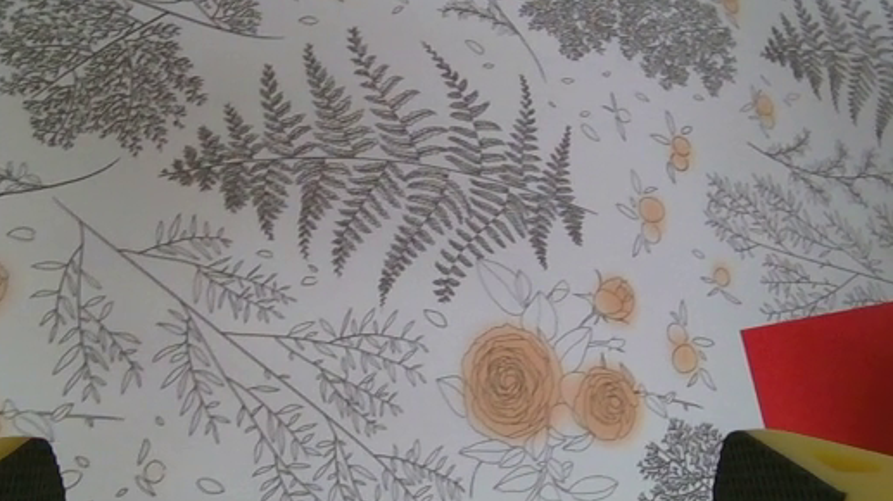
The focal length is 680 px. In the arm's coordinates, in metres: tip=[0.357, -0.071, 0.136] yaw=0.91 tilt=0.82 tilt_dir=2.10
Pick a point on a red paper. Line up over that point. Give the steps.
Red paper: at (838, 375)
Going straight down, the gripper lands at: (238, 442)
Gap right in the picture ≈ 0.262 m
Gap up in the picture ≈ 0.021 m
Picture right, in the arm's axes = (cos(yaw), sin(yaw)) = (cos(0.91), sin(0.91)) = (0.614, 0.790)
Picture up, in the arm's axes = (-sin(yaw), cos(yaw)) = (-0.790, 0.614)
Move = gap right * picture right + gap up * picture up = 0.262 * (0.614, 0.790) + 0.021 * (-0.790, 0.614) = (0.144, 0.220) m
New position = tip + move = (0.357, -0.071) + (0.144, 0.220) = (0.501, 0.149) m
Length of the move = sqrt(0.144^2 + 0.220^2) = 0.263 m
Already lined up (within 0.02 m)? 0.263 >= 0.02, so no
